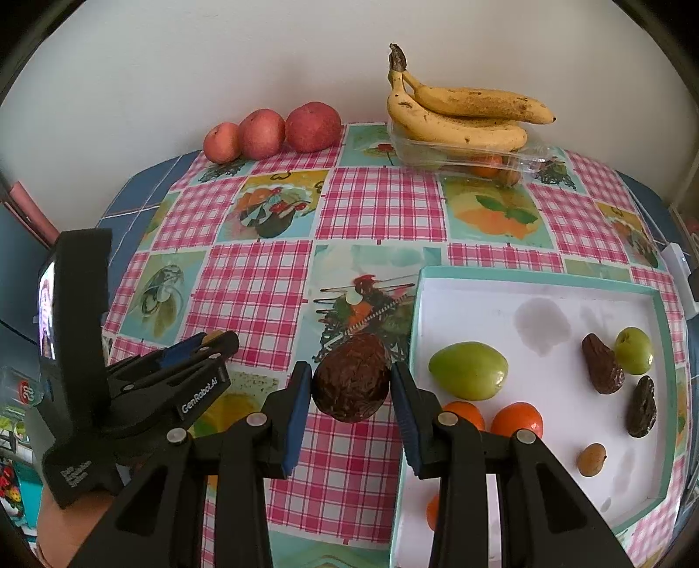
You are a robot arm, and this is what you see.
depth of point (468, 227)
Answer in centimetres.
23.1 centimetres
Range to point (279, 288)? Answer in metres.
0.236 metres
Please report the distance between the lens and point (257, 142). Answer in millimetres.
313 millimetres
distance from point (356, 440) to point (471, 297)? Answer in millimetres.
141 millimetres
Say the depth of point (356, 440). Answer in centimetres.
17.1 centimetres
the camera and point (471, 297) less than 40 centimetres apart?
Yes
